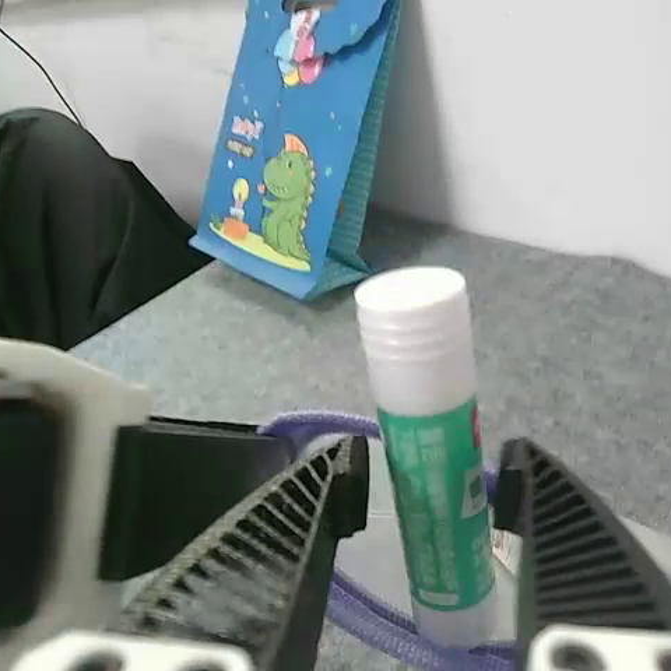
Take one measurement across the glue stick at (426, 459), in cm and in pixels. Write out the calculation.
Real span ~ 1.9 cm
Edges: (389, 465), (480, 452)
Apparent span = sqrt((480 - 389)**2 + (465 - 452)**2) = 92 px
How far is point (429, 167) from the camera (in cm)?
58.2
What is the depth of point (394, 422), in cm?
12.3
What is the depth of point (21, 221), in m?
0.74
